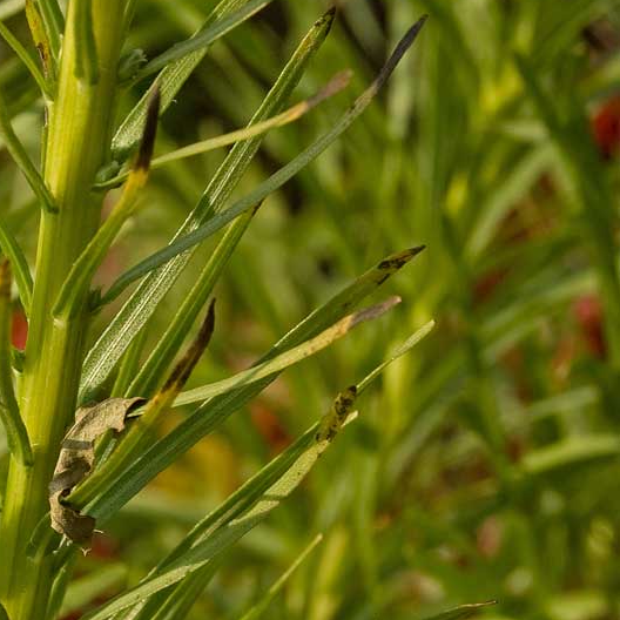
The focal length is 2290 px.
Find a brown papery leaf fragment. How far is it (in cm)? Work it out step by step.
Pixel: (83, 463)
Edges: (59, 532), (106, 399)
Apparent size = √((106 − 59)² + (532 − 399)²) = 141 px
Real size ≈ 1.9 cm
Distance = focal length × real size ÷ apparent size = 2290 × 1.9 ÷ 141 = 30.9 cm
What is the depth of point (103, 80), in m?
0.29
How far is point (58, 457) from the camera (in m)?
0.31
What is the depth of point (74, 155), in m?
0.30
